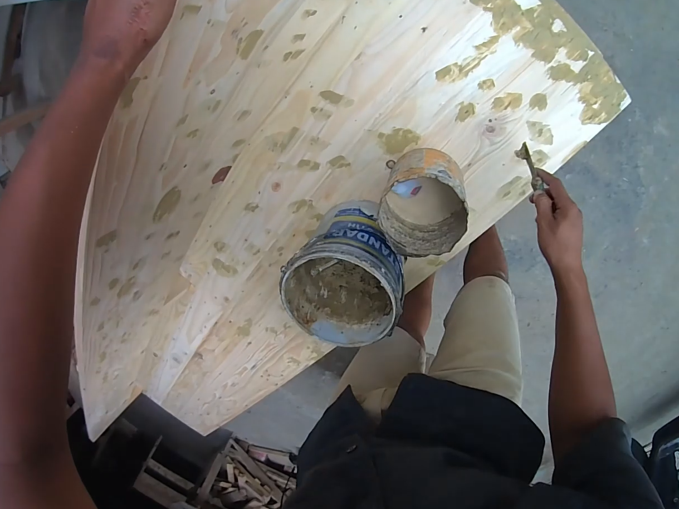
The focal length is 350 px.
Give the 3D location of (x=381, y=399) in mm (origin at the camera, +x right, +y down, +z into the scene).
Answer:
(59, 210, 472)

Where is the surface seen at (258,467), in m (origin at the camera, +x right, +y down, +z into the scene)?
(-0.697, 1.764, 2.445)

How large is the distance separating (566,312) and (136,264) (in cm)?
58.9

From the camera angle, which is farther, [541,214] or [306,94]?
[306,94]

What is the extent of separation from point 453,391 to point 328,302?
0.271 metres

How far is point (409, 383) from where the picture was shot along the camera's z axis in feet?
1.527

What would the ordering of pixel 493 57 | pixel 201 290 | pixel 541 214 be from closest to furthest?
pixel 541 214, pixel 493 57, pixel 201 290

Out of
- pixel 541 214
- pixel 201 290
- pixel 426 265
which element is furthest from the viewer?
pixel 201 290

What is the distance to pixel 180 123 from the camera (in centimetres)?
30.2

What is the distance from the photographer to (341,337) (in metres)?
0.553

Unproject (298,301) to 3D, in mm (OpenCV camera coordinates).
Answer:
(-67, 77, 564)

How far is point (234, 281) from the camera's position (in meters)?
0.796

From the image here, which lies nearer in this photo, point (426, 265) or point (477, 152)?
point (477, 152)

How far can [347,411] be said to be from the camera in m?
0.464

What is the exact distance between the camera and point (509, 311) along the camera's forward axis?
0.551 m

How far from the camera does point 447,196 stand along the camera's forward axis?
1.782 ft

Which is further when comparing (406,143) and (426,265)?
(426,265)

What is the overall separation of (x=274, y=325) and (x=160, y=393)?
0.905m

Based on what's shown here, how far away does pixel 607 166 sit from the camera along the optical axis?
834 mm

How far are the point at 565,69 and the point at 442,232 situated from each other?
13.36 inches

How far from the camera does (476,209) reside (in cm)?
56.8

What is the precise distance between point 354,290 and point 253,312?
0.315 m

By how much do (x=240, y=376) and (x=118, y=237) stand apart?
78.5cm
